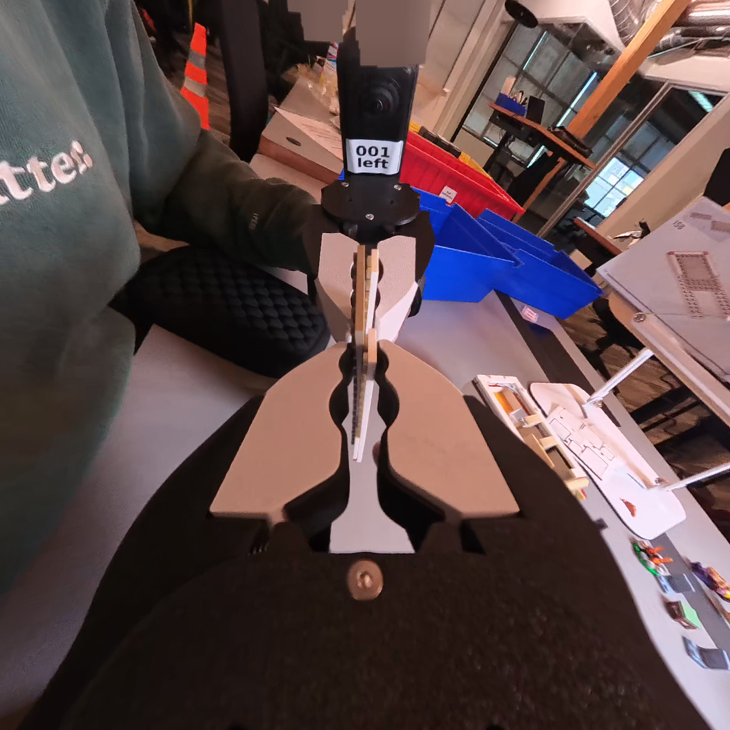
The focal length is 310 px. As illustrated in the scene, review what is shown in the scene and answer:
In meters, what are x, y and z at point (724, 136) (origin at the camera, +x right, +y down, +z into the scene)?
(4.011, -2.549, 3.414)

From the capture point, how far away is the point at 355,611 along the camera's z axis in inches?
1.81

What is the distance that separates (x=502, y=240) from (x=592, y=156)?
19.409 ft

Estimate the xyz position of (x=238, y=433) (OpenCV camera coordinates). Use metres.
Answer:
(-0.034, 0.018, 0.082)

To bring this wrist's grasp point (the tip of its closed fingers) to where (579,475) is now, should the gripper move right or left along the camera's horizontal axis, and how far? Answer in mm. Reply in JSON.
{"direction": "right", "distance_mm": 189}

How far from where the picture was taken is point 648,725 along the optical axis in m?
0.037

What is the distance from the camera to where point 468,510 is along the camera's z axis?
6.4 cm

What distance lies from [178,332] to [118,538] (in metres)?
0.158

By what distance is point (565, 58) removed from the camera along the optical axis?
470.1cm

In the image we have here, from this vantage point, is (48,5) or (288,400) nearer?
(288,400)

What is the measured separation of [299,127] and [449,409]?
3.155ft

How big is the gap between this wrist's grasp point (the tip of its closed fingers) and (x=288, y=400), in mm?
59

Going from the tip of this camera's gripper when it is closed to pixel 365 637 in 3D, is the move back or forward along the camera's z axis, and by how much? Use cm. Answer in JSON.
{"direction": "back", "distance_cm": 10.1}

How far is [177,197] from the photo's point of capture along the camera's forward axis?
29.8 cm

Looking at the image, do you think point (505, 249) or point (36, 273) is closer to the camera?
point (36, 273)

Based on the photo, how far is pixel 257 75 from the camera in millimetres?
935

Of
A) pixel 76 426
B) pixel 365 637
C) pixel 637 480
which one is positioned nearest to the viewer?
pixel 365 637

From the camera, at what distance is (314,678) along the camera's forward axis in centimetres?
4.0

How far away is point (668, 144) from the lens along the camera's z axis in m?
4.527

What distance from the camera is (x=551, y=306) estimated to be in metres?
0.750

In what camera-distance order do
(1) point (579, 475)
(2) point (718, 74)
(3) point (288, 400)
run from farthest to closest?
(2) point (718, 74) → (1) point (579, 475) → (3) point (288, 400)

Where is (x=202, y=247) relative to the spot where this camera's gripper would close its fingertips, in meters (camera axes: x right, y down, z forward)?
(-0.174, -0.117, 0.183)

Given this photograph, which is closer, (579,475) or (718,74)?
(579,475)

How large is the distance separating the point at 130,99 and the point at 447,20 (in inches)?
282.55

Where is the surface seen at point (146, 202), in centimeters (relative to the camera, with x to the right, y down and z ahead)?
(-20.5, -15.3, 28.7)

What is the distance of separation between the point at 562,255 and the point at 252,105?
995 millimetres
